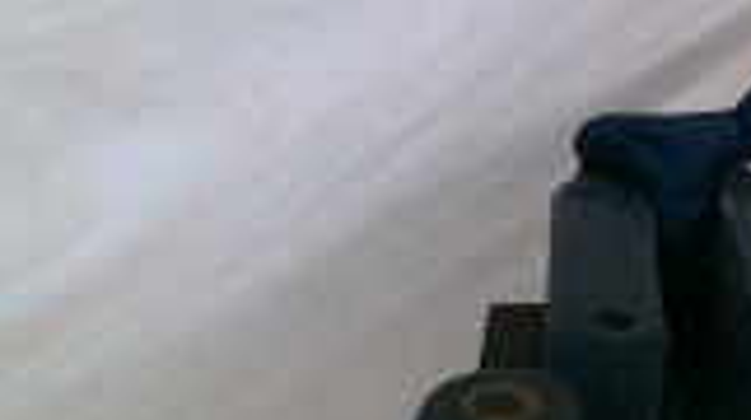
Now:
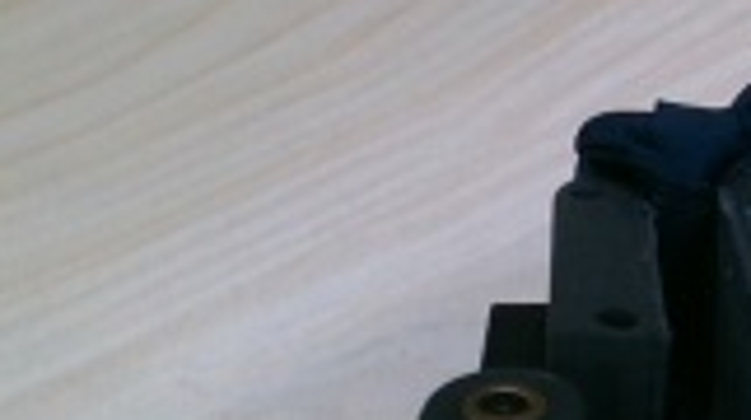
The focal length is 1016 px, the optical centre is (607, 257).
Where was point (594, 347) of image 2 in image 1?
on the gripper
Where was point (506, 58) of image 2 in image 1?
out of view
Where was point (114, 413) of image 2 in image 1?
out of view
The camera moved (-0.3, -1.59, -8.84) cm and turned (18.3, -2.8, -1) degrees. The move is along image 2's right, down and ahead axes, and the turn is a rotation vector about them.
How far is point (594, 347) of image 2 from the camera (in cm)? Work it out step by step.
Same point in image 1: it moves with the camera, so can't triangulate
Estimated depth ≈ 8.4 cm
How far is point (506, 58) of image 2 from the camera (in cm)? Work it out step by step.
Same point in image 1: out of view, so can't triangulate
Estimated depth ≈ 27.1 cm
